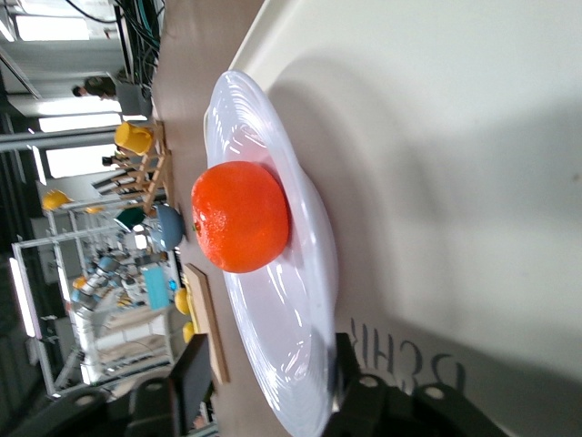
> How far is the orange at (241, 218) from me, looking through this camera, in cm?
About 21.0 centimeters
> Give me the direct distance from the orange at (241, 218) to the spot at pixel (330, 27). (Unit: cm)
About 11.1 centimeters
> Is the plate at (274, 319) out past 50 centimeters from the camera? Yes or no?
No
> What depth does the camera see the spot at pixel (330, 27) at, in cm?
About 16.4 centimeters
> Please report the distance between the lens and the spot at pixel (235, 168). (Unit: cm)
About 21.9 centimeters
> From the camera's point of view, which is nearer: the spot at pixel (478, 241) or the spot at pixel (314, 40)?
The spot at pixel (478, 241)
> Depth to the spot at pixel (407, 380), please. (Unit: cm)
About 15.8 centimeters
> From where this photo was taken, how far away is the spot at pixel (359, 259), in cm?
About 17.8 centimeters
